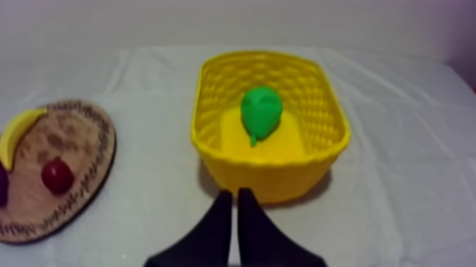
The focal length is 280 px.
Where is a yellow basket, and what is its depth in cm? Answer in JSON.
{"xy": [216, 85], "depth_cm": 40.8}
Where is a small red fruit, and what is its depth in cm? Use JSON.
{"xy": [57, 175], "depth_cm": 31.1}
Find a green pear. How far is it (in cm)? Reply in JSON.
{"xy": [261, 111], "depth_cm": 39.7}
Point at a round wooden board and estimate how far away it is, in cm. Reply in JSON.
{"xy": [81, 153], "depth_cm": 38.3}
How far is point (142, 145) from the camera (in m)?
0.401
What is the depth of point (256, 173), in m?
0.271
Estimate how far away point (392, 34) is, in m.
0.615
